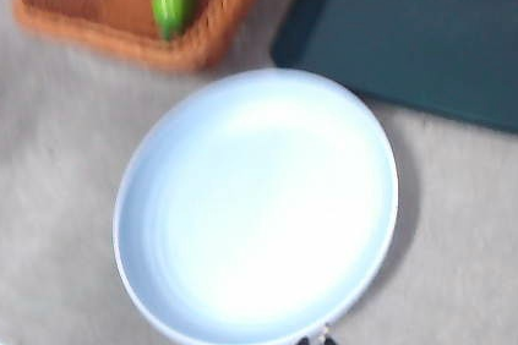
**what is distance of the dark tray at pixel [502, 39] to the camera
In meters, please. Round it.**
~0.37 meters.

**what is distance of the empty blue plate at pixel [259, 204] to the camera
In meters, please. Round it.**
~0.39 meters.

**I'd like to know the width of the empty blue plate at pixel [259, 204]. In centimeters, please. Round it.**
~20 centimeters.

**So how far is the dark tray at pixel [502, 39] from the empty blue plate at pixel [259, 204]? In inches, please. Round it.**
~8 inches.

